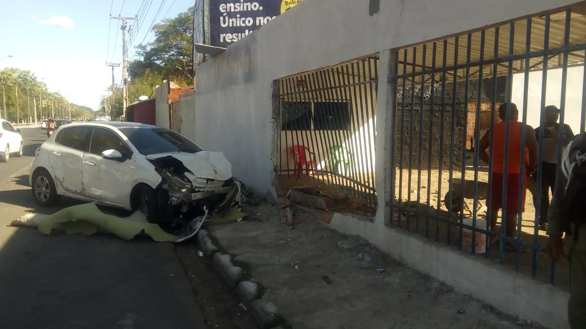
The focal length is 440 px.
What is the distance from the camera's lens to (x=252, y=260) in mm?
5355

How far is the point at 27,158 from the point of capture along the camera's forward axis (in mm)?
17797

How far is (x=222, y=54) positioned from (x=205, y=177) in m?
5.77

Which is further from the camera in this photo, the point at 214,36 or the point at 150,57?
the point at 150,57

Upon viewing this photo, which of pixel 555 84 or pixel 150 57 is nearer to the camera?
pixel 555 84

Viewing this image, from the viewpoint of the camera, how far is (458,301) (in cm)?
383

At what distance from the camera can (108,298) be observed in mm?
4301

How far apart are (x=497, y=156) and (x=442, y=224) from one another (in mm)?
1426

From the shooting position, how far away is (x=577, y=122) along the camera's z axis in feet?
24.8

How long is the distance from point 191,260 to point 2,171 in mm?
10778

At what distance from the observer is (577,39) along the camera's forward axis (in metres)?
5.84

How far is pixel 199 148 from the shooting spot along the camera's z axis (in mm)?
8047

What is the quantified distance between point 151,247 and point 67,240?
123 centimetres

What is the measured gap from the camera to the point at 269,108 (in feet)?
27.7

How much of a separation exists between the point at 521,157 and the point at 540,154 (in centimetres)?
21

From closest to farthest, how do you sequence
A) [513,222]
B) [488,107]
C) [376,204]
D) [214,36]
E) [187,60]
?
[513,222] < [376,204] < [488,107] < [214,36] < [187,60]

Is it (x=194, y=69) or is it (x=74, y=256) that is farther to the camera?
(x=194, y=69)

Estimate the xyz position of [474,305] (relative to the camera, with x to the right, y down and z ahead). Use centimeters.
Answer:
(153, 119, 372)

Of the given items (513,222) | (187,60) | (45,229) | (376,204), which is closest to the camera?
(513,222)

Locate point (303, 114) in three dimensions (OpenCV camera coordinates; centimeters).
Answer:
(19, -95, 831)

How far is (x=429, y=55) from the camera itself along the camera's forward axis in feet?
24.1

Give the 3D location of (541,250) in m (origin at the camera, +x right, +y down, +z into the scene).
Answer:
(1.84, 0.64, 3.26)

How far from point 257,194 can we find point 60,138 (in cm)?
391
